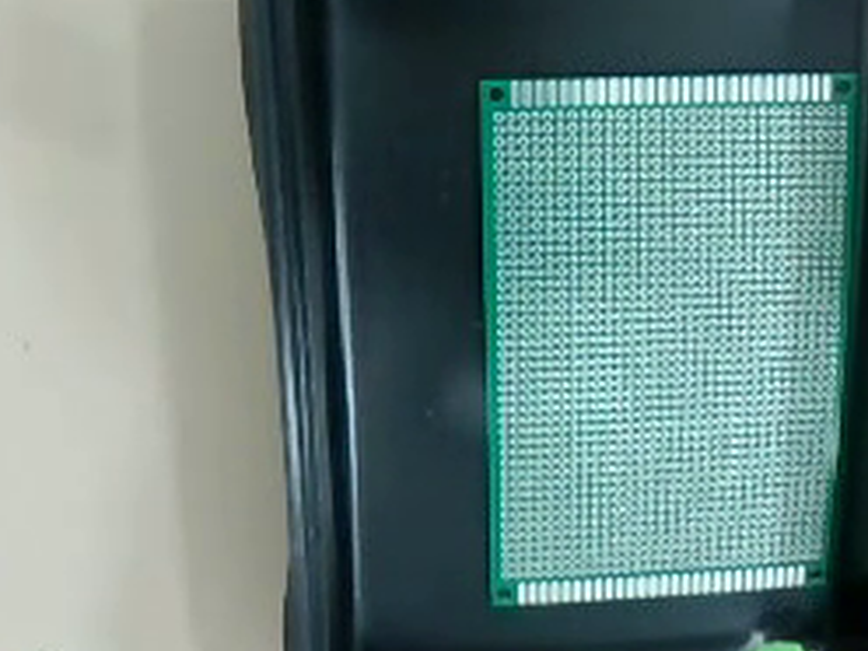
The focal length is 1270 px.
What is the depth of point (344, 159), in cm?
25.2
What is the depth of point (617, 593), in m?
0.281
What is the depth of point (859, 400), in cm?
26.2
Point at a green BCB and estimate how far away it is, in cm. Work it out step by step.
Pixel: (670, 344)
Endpoints: (488, 341), (845, 341)
Size in pixels = 845 − 488 = 357 px
Physical size ≈ 7.9 cm
Distance = focal length × physical size / size in pixels = 1270 × 7.9 / 357 = 28.1 cm
